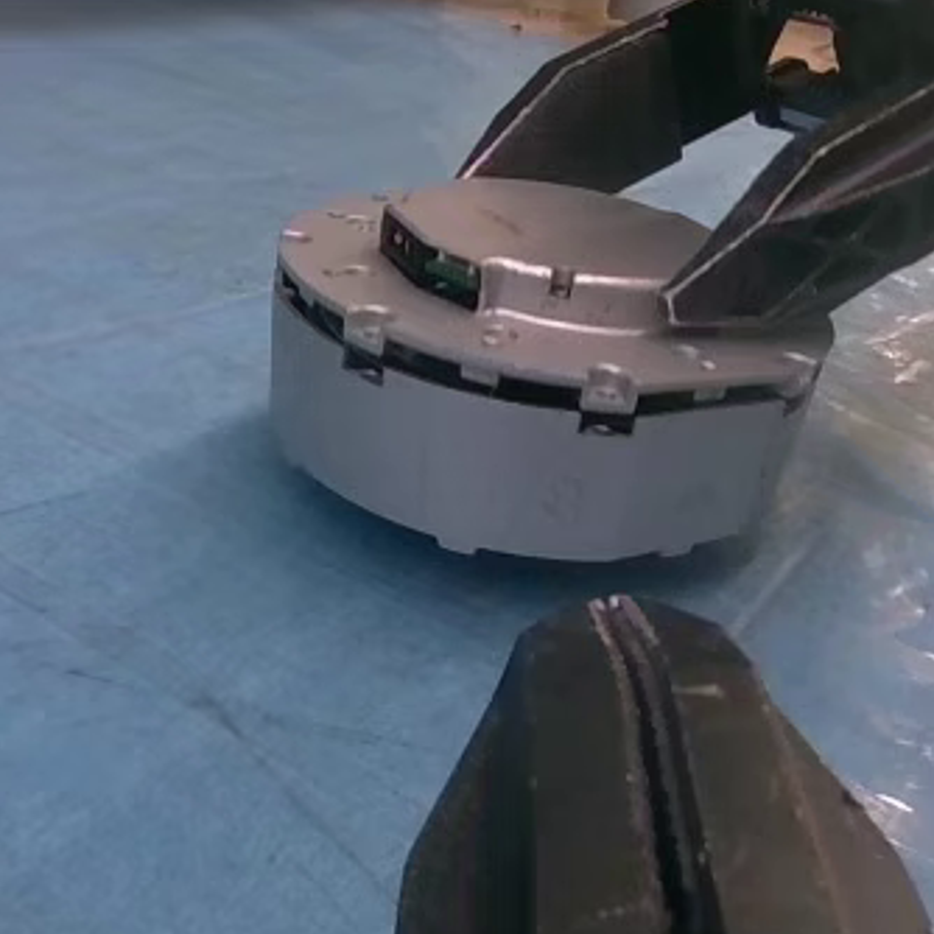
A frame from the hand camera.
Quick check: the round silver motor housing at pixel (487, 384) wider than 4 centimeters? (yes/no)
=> Yes.
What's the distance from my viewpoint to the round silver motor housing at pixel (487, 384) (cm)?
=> 14.8
